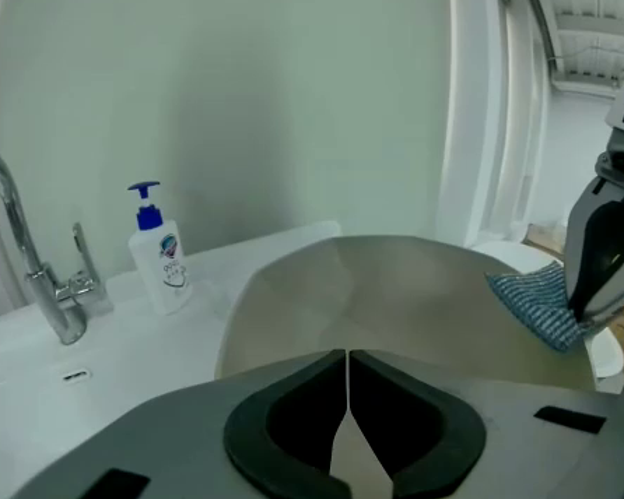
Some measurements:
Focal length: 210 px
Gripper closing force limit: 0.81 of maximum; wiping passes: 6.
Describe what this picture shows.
A gripper is over a sink area with a chrome faucet and a white pump bottle with a blue top, while another gripper on the right holds a blue patterned cloth.

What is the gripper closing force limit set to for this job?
0.81 of maximum

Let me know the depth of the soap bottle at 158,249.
Its depth is about 0.24 m.

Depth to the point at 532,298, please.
Roughly 0.11 m.

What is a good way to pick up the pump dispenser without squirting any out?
Grip its body, not the pump

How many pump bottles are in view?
There is one pump bottle.

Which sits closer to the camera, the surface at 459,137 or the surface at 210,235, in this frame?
the surface at 210,235

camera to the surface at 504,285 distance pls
Around 0.13 m.

